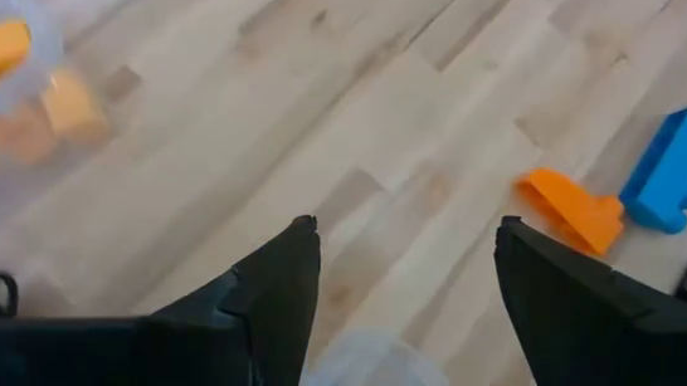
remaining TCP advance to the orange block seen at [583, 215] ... 23.6 cm
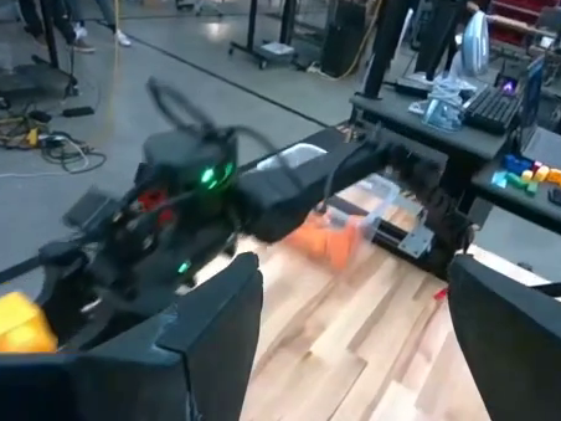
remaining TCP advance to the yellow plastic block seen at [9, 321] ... 13.8 cm
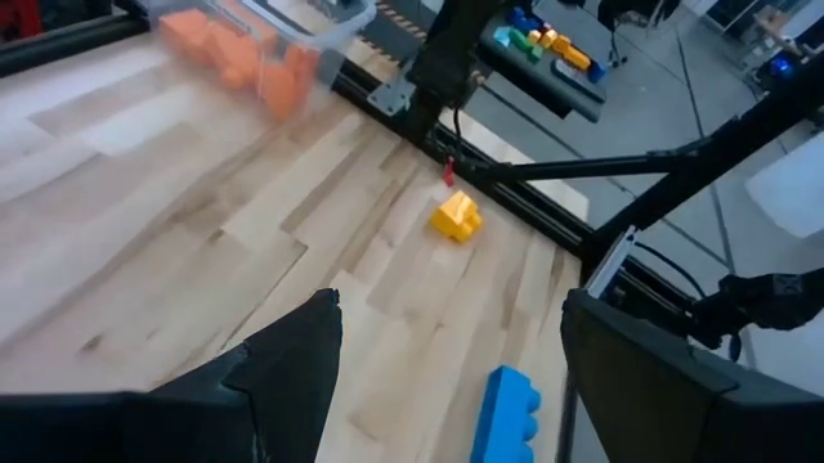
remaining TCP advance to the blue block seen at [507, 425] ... 23.9 cm
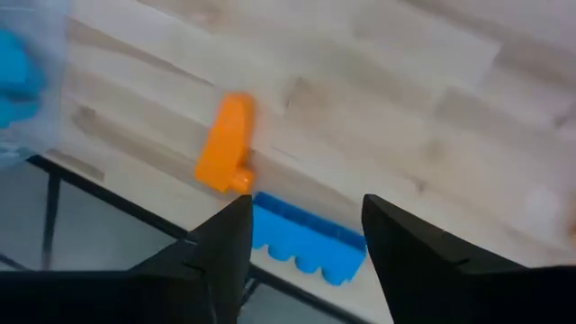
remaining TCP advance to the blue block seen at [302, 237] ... 15.9 cm
